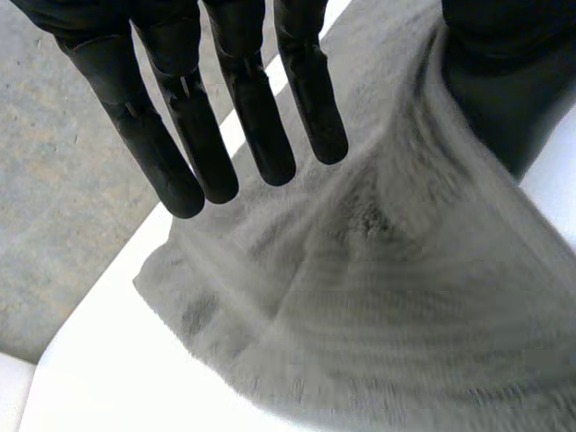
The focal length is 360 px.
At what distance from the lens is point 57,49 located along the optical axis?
0.507m

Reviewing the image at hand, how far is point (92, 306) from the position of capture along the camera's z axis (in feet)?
1.703

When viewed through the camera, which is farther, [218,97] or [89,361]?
[218,97]

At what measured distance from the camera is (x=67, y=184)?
1.779ft

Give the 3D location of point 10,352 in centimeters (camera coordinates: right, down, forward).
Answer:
(-41.7, 20.5, 54.0)

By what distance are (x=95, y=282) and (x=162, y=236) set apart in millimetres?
188

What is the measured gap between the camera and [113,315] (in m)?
0.443

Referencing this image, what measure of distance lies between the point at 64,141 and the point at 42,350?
1.064ft

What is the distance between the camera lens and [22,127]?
1.656 feet

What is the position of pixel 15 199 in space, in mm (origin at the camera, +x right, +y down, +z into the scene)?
(-390, -23, 516)

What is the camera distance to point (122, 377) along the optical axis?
13.27 inches

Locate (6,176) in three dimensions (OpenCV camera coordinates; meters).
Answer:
(-0.396, -0.055, 0.506)

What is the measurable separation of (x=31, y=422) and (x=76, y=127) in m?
0.388

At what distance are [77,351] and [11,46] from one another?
411 millimetres

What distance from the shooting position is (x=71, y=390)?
0.393m

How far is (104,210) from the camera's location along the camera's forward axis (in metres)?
0.571

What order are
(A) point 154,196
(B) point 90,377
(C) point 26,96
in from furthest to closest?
(A) point 154,196 > (C) point 26,96 > (B) point 90,377

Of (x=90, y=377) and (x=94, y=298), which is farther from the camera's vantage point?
(x=94, y=298)

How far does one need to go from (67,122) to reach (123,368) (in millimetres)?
375

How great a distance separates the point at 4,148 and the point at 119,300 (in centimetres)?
27.2

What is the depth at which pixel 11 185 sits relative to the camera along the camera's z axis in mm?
510

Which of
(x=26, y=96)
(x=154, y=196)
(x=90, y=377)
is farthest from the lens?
(x=154, y=196)
